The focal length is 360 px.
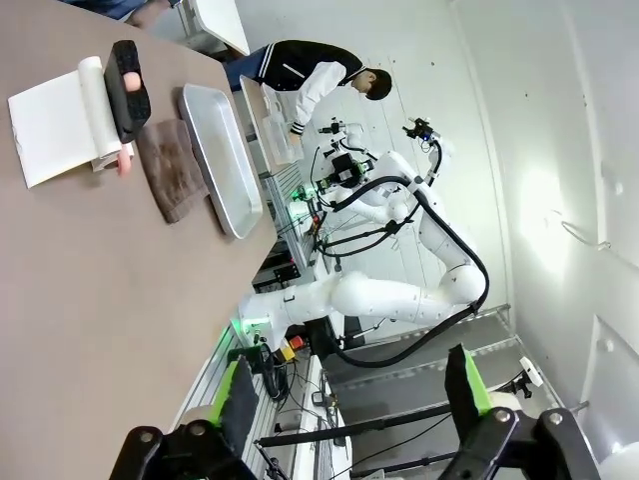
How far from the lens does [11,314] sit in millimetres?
232

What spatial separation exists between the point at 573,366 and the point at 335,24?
3.914 meters

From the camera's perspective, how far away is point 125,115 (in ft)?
0.916

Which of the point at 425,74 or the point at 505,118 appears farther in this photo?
the point at 425,74

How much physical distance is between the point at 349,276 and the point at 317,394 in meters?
0.514

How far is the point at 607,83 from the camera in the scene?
4.804 ft

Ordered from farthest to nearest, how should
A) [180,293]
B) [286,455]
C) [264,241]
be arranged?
1. [264,241]
2. [286,455]
3. [180,293]

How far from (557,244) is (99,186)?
3.153 metres

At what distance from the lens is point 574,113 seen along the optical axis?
1.898 m

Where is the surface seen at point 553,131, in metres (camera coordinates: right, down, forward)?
(1.759, -0.858, 2.236)

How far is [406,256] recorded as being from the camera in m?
3.879

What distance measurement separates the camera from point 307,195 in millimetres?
2440

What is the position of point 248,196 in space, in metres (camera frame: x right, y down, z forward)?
(-0.195, -0.134, 0.972)

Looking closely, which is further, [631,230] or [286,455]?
[631,230]

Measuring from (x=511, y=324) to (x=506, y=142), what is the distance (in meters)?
2.099

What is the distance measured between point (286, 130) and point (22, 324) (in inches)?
81.52

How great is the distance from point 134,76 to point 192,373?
16.40 inches

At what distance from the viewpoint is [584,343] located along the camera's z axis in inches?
91.53

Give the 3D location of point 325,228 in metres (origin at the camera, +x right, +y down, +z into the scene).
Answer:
(0.049, -0.131, 2.755)

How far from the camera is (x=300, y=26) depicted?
3.157 metres

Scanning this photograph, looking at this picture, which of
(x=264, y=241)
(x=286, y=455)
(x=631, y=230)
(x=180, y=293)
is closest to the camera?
(x=180, y=293)

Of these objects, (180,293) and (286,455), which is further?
(286,455)

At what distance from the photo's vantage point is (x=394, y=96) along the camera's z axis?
11.017 ft
